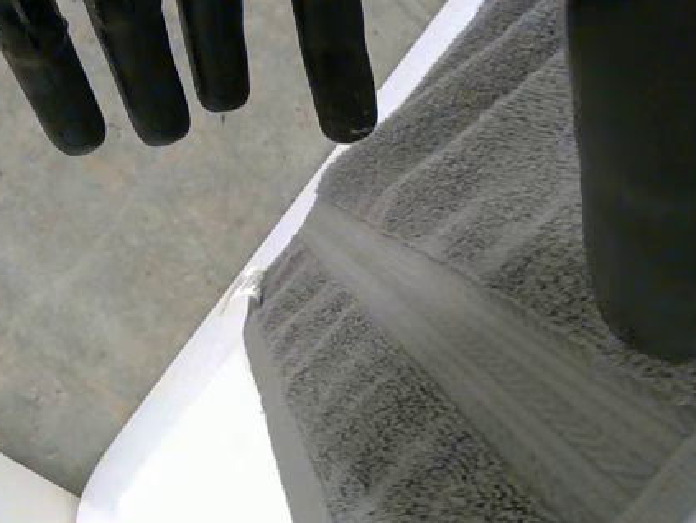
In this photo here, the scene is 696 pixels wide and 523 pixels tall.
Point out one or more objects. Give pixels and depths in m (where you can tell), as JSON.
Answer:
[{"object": "towel", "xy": [451, 397]}, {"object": "small white tag", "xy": [241, 290], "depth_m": 0.569}]

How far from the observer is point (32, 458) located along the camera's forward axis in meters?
0.573

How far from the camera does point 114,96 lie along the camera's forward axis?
558 millimetres

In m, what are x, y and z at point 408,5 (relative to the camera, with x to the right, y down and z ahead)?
(0.060, -0.253, 0.636)

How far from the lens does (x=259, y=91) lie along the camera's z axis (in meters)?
0.600

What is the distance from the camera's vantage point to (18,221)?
0.548 meters

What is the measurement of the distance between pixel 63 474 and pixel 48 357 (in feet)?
0.363

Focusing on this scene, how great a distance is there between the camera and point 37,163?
547 mm

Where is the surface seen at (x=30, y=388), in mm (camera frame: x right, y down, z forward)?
(-285, 114, 566)

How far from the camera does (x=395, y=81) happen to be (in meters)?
0.610

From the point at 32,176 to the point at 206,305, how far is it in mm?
191

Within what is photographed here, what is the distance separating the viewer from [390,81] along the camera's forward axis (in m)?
0.623

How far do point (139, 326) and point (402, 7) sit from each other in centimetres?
39.9

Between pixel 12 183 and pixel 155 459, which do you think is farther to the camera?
pixel 12 183

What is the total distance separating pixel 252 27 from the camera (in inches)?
23.27

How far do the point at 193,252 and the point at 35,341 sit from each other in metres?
0.160

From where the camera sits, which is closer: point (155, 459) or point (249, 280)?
point (155, 459)
